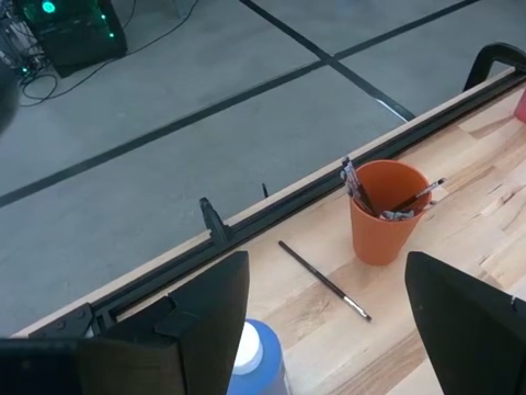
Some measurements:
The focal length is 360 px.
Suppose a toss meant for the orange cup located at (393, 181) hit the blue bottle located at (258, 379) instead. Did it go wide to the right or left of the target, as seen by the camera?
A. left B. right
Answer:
A.
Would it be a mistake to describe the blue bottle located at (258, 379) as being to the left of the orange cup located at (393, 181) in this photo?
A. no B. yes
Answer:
A.
